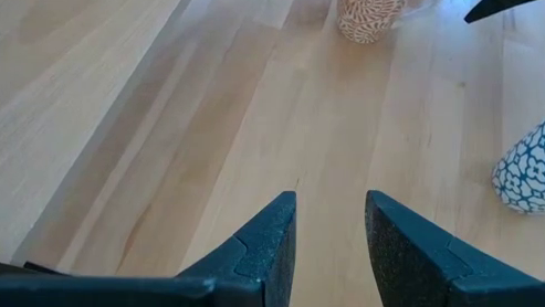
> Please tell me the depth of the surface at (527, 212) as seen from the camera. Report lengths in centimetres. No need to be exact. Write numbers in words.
thirty-four centimetres
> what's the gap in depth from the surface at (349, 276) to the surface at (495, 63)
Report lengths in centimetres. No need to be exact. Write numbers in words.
twelve centimetres
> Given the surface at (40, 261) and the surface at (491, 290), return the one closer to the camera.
the surface at (491, 290)
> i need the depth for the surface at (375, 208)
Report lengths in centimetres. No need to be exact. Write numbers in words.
nine centimetres
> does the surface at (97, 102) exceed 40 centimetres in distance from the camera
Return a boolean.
false
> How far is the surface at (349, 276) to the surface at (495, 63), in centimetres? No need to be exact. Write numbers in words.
thirty-four centimetres
